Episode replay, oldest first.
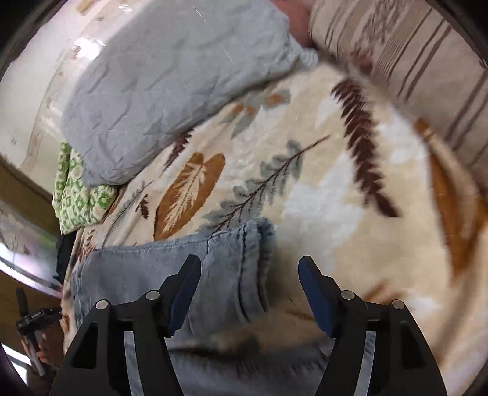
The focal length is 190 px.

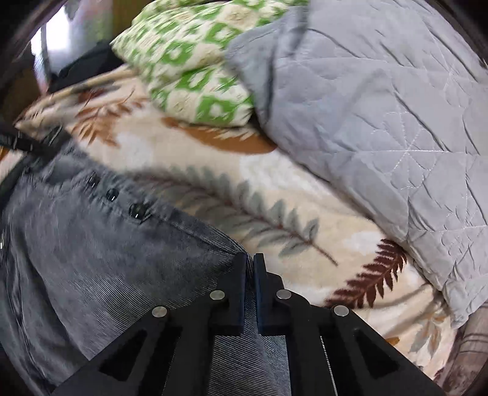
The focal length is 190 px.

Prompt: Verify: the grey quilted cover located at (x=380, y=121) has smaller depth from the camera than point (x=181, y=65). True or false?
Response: true

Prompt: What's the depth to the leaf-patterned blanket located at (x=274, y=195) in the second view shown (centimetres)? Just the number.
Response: 18.6

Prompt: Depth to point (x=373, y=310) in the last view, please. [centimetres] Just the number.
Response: 13.6

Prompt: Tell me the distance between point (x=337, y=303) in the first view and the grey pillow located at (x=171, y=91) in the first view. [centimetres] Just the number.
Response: 39.2

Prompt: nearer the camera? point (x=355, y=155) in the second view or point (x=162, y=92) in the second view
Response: point (x=355, y=155) in the second view

